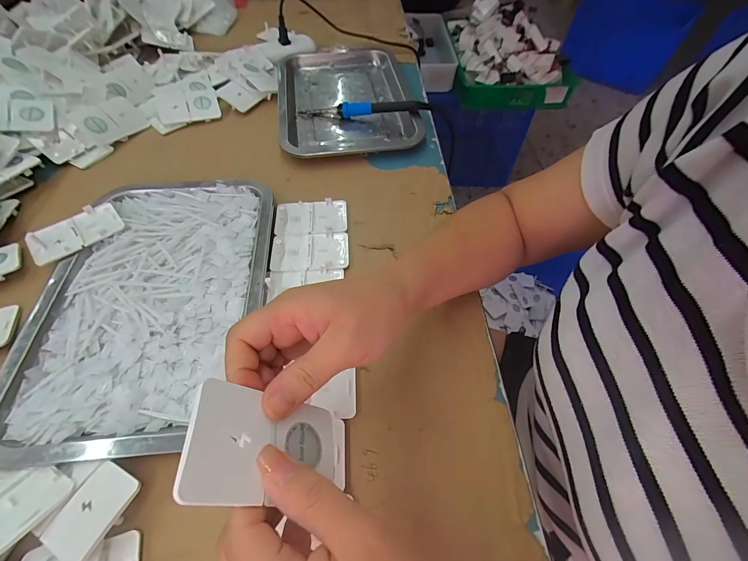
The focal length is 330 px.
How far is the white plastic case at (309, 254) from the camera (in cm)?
37.3
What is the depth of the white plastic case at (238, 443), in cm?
16.9
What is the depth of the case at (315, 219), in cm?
39.7
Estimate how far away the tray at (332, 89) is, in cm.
54.5
